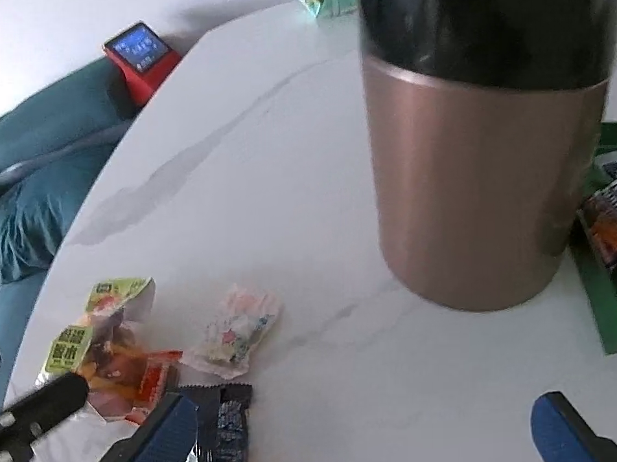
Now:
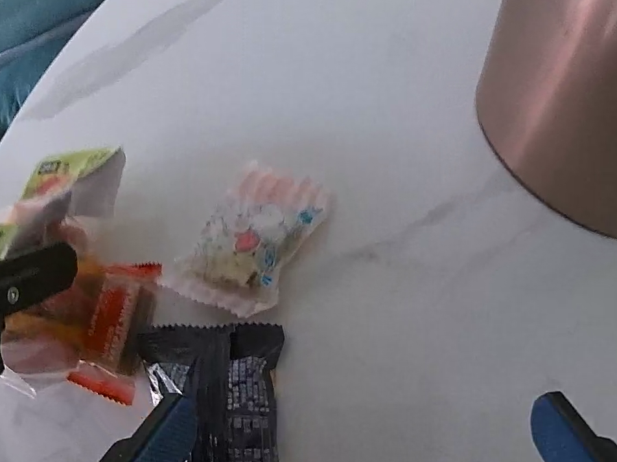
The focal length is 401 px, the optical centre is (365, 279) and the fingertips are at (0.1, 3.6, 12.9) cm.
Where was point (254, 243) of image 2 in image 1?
[232, 338]
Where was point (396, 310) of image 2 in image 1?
[316, 372]
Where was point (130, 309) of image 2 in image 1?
[164, 377]
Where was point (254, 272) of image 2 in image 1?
[233, 354]
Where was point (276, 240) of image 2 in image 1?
[246, 335]
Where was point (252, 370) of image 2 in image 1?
[232, 408]
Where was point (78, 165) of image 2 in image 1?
[125, 288]
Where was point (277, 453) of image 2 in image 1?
[246, 454]
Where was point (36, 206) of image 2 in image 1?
[101, 315]
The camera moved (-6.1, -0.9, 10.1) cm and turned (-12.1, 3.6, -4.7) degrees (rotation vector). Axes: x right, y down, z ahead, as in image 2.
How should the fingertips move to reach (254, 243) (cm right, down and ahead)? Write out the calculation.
In image 1: (232, 338)
Lens distortion: too large to triangulate
Depth by eye ≈ 14.4 cm
Right of the camera = (x - centre x) * depth / focal length = (254 - 365) * 14.4 / 401 = -4.0 cm
Down from the camera = (y - centre y) * depth / focal length = (243 - 279) * 14.4 / 401 = -1.3 cm
From the fingertips = (right, down, depth) - fingertips = (-4.0, -1.3, 14.4) - (0.1, 3.6, 12.9) = (-4.1, -4.9, 1.5) cm
If I closed now, would that point be between the fingertips? no
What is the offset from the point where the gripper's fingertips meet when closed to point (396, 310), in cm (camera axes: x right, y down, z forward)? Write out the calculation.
In image 1: (316, 372)
Lens distortion: small
With the camera's turn undone = (316, 372) rotated by (12.1, -3.6, 4.7) degrees = (288, 281)
Parallax in x = 288 - 396 = -108 px
Pixels from centre = 288 - 365 = -77 px
Depth = (focal length * move right - pixels from centre * move ahead) / parallax = (401 * (-6.1) - (-77) * 10.1) / (-108) = (-2446.1 - (-777.7)) / (-108) = -1668.4 / (-108) = 15.4 cm
Right of the camera = (x - centre x) * depth / focal length = (396 - 365) * 15.4 / 401 = 1.2 cm
Down from the camera = (y - centre y) * depth / focal length = (310 - 279) * 15.4 / 401 = 1.2 cm
From the fingertips = (right, down, depth) - fingertips = (1.2, 1.2, 15.4) - (0.1, 3.6, 12.9) = (1.1, -2.4, 2.5) cm
If I closed now, would that point be between the fingertips? no
